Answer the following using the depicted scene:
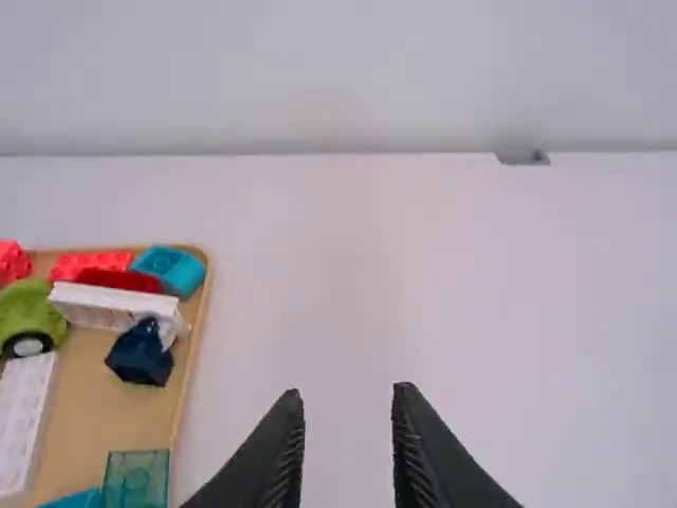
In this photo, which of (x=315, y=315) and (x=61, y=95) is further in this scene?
(x=61, y=95)

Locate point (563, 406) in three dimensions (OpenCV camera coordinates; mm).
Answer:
(152, 105, 288)

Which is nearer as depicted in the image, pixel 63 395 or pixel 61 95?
pixel 63 395

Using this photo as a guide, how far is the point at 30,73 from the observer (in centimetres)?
48.1

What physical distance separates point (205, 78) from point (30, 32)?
18.7 cm

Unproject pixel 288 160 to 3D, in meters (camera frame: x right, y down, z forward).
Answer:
(-0.075, -0.123, 0.522)

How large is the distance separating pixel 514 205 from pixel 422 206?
0.103m

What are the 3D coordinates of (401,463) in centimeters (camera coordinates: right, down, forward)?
(1.1, 4.1, 8.3)

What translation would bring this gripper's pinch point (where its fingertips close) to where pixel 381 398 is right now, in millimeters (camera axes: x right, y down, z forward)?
(23, 65, 197)

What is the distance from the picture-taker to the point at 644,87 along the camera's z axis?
51.4 centimetres

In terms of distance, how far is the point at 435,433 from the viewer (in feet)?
0.227

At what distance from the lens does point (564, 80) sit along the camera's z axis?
0.506m

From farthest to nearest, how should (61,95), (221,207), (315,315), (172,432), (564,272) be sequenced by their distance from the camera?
(61,95) > (221,207) > (564,272) > (315,315) > (172,432)

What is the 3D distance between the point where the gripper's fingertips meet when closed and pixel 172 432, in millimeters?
219

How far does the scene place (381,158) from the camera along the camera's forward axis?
52.8cm

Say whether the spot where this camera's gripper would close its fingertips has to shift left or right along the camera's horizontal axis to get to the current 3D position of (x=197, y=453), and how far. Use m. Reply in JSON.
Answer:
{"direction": "left", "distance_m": 0.097}

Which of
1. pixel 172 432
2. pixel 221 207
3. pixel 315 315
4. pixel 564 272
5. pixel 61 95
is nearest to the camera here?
pixel 172 432

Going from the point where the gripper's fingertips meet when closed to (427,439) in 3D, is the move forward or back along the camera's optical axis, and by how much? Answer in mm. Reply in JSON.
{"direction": "back", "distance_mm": 28}

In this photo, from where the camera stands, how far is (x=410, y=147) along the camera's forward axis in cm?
56.2

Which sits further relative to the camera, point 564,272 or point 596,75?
point 596,75

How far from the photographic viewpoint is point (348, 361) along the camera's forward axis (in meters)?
0.313

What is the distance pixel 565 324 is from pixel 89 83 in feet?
1.893

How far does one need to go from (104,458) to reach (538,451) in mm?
277

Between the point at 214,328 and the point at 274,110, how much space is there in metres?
0.309

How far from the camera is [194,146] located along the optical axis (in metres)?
0.551

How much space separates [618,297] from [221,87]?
481 millimetres

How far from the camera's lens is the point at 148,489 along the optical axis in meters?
0.226
